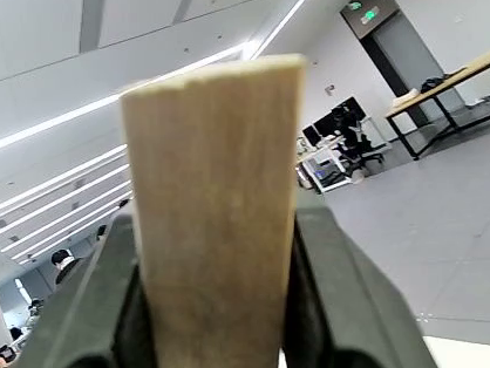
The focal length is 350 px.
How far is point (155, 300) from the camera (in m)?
0.06
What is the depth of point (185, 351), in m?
0.07
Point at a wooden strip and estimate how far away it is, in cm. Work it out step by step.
Location: (210, 131)
Opposite edges: (137, 231), (291, 231)
Size in pixels = 291 - 137 = 154 px
True size ≈ 2.6 cm
Distance from the camera = focal length × true size / size in pixels = 350 × 2.6 / 154 = 5.9 cm
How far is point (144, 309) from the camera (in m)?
0.06
